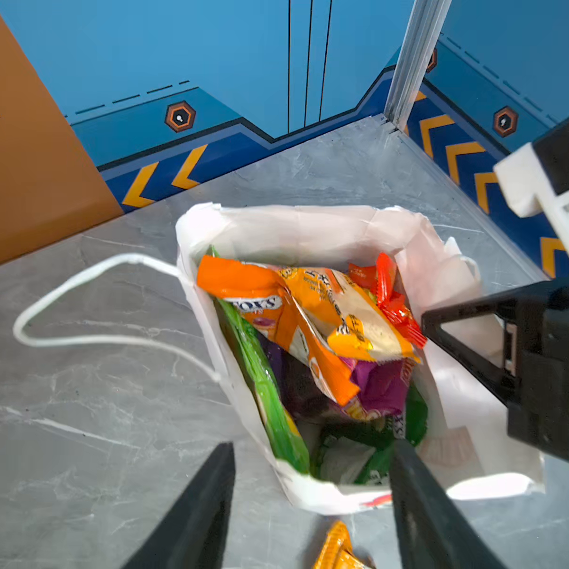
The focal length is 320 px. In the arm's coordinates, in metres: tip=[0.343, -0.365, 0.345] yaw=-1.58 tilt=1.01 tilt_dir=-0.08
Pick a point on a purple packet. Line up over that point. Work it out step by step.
Purple packet: at (377, 384)
Spot straight below the gripper: (296, 471)
Error right in the picture ≈ 0.073 m
Error up in the picture ≈ 0.062 m
Picture right, in the arm's axes = (cos(yaw), sin(yaw)) = (cos(-1.58), sin(-1.58)) = (-0.009, -1.000)
Picture up, in the arm's axes = (-sin(yaw), cos(yaw)) = (1.000, -0.009)
Move = error right × picture right + error up × picture up = 0.073 × (-0.009, -1.000) + 0.062 × (1.000, -0.009) = (0.061, -0.074) m
Goal = tip + move = (0.343, -0.365) + (0.061, -0.074) = (0.404, -0.439) m
Length of the move = √(0.061² + (-0.074)²) = 0.096 m
Lined up before moving (within 0.02 m)? 0.096 ≥ 0.02, so no
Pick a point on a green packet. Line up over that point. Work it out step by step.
Green packet: at (263, 394)
Spot straight below the gripper: (296, 471)
Error right in the picture ≈ -0.018 m
Error up in the picture ≈ 0.045 m
Picture right, in the arm's axes = (cos(yaw), sin(yaw)) = (cos(-1.58), sin(-1.58)) = (-0.009, -1.000)
Picture up, in the arm's axes = (-sin(yaw), cos(yaw)) = (1.000, -0.009)
Move = error right × picture right + error up × picture up = -0.018 × (-0.009, -1.000) + 0.045 × (1.000, -0.009) = (0.045, 0.018) m
Goal = tip + move = (0.343, -0.365) + (0.045, 0.018) = (0.388, -0.347) m
Length of the move = √(0.045² + 0.018²) = 0.048 m
Lined up before moving (within 0.02 m)? 0.048 ≥ 0.02, so no
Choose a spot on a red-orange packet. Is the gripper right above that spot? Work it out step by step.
Red-orange packet: at (391, 300)
Spot straight below the gripper: (296, 471)
Error right in the picture ≈ 0.078 m
Error up in the picture ≈ 0.112 m
Picture right, in the arm's axes = (cos(yaw), sin(yaw)) = (cos(-1.58), sin(-1.58)) = (-0.009, -1.000)
Picture up, in the arm's axes = (-sin(yaw), cos(yaw)) = (1.000, -0.009)
Move = error right × picture right + error up × picture up = 0.078 × (-0.009, -1.000) + 0.112 × (1.000, -0.009) = (0.111, -0.079) m
Goal = tip + move = (0.343, -0.365) + (0.111, -0.079) = (0.454, -0.444) m
Length of the move = √(0.111² + (-0.079)²) = 0.136 m
Lined up (within 0.02 m)? 0.136 ≥ 0.02, so no
